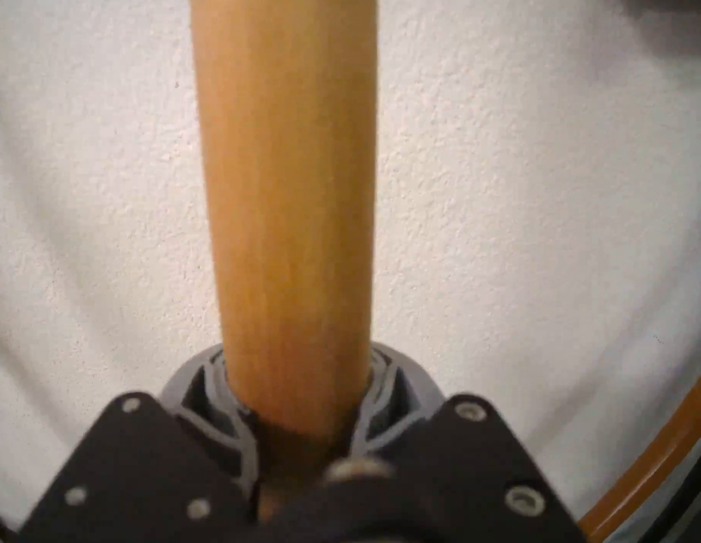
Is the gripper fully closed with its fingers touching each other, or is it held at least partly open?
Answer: It is at least partly open, around an object.
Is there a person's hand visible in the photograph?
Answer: No, there is not.
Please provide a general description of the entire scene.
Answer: A gripper with black plates and grey fingers is positioned around a yellow-tan wooden rod that extends out of the top of the view. Behind it is a whitish, textured surface with soft shadows. A curved orange-brown strip and a dark line appear at the lower right.
How far is the thick yellow-tan dowel seen at (279, 122) from where the picture was taken?
Answer: about 5.7 cm
Under 10 cm from the camera, pixel (543, 78)? Return a boolean.
Answer: false
